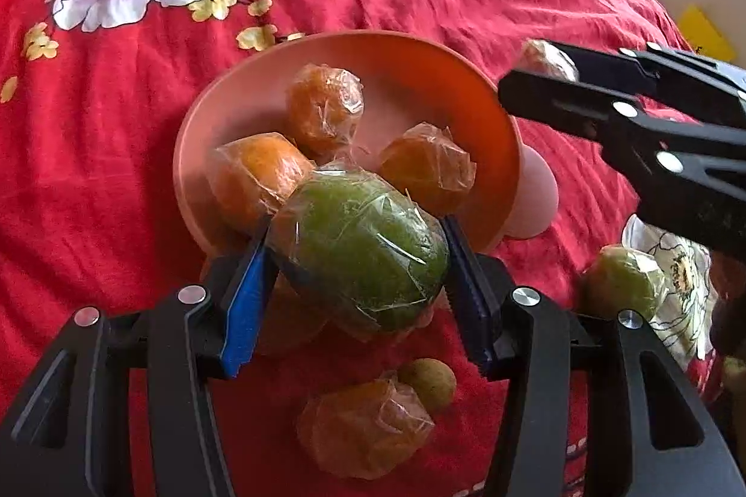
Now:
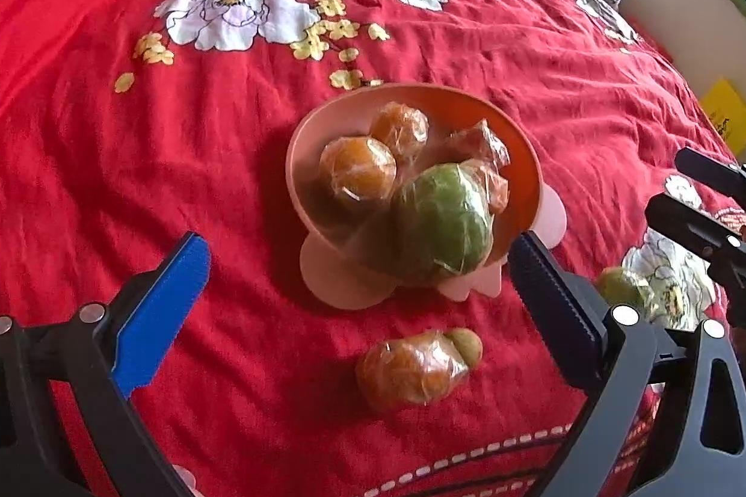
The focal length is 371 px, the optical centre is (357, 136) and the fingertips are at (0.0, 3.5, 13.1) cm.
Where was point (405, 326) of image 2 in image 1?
[353, 365]
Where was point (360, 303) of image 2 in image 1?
[284, 347]
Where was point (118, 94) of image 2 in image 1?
[3, 105]
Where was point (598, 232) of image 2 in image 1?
[592, 201]
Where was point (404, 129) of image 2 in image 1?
[330, 101]
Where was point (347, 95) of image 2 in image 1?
[257, 58]
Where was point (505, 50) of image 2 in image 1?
out of view
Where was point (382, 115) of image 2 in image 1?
[297, 87]
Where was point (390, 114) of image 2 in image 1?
[308, 84]
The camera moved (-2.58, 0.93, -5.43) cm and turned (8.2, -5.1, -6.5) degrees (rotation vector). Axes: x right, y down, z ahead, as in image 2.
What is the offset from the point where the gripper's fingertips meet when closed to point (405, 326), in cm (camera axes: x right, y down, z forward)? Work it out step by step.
In image 1: (353, 365)
Lens distortion: large, but it mostly cancels out here
Corrected for the turn = (353, 365) rotated by (-8.2, 5.1, 6.5) degrees = (355, 446)
Disparity in y = 446 - 326 = 120 px
Pixels from centre = 446 - 136 = 310 px
Depth = (focal length * move down - pixels from centre * move ahead) / disparity = (371 * 0.93 - 310 * (-5.43)) / 120 = (345.03 - (-1683.3)) / 120 = 2028.33 / 120 = 16.9 cm
Right of the camera ~ 2.4 cm
Down from the camera ~ 9.6 cm
Offset = (right, down, depth) - fingertips = (2.4, 9.6, 16.9) - (0.0, 3.5, 13.1) = (2.4, 6.1, 3.8) cm
Between the fingers? no
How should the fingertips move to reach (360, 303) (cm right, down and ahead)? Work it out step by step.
In image 1: (284, 347)
Lens distortion: too large to triangulate
Depth by eye ~ 15.7 cm
Right of the camera ~ 0.1 cm
Down from the camera ~ 7.6 cm
Offset = (right, down, depth) - fingertips = (0.1, 7.6, 15.7) - (0.0, 3.5, 13.1) = (0.1, 4.1, 2.6) cm
Between the fingers? no
